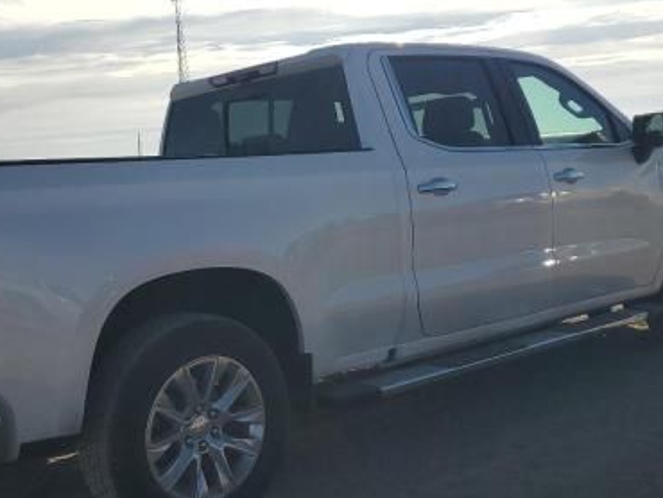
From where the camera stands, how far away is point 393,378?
174 inches

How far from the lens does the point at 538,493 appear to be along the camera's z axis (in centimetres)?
414

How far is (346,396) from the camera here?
13.8ft

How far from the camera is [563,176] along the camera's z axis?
18.1 feet

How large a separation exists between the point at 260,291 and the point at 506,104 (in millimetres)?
2143

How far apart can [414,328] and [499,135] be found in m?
1.33

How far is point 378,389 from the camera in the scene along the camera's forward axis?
4230mm

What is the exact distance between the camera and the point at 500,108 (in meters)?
5.48

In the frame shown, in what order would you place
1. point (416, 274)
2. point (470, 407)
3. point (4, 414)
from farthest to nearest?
point (470, 407)
point (416, 274)
point (4, 414)

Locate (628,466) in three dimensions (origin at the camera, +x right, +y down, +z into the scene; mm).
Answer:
(1334, 984, 4426)

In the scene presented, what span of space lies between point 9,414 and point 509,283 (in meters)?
2.83

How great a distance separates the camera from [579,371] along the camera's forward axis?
6.24 meters

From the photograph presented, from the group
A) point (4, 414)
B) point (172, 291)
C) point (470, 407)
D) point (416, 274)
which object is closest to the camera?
point (4, 414)

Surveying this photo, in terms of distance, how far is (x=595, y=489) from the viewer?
4.15 metres

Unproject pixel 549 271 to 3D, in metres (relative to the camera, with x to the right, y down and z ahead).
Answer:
(1.19, 0.13, 5.42)

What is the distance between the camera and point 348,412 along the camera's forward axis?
5.60 metres

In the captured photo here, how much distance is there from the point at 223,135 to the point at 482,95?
1.45 metres

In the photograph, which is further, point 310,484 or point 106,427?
point 310,484

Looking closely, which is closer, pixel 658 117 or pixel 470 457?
pixel 470 457

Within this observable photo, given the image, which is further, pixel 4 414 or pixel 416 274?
pixel 416 274

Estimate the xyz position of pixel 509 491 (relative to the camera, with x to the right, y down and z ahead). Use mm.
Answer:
(764, 1044, 4174)

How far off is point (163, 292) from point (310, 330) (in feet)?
2.36

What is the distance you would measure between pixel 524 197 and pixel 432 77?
0.79 meters
